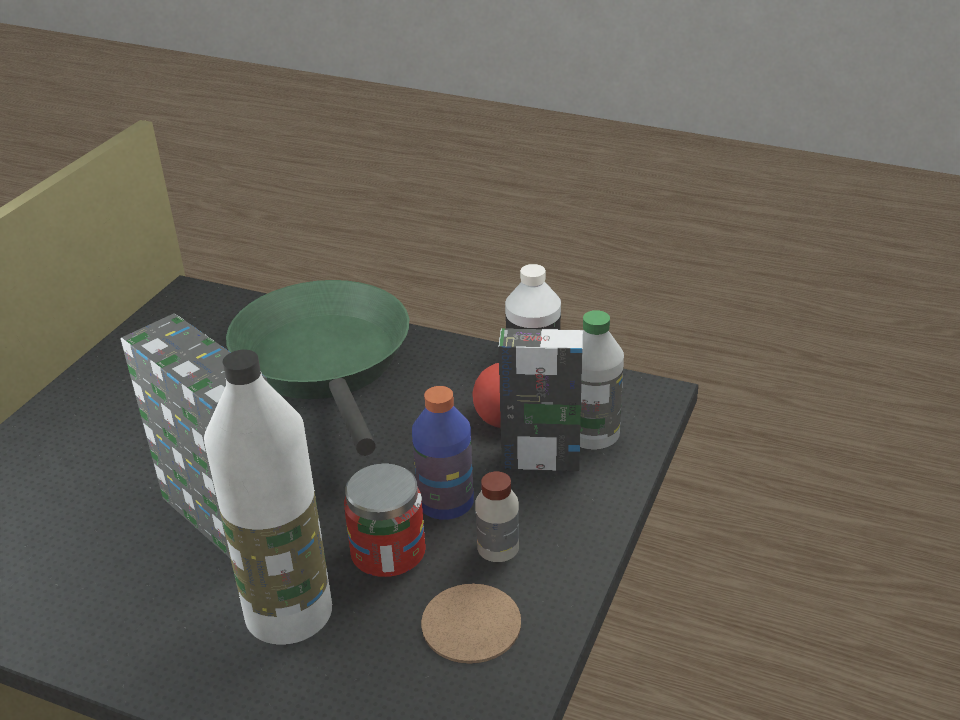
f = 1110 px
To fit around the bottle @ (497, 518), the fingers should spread 4.4 cm.
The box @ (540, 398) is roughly 8.8 cm across.
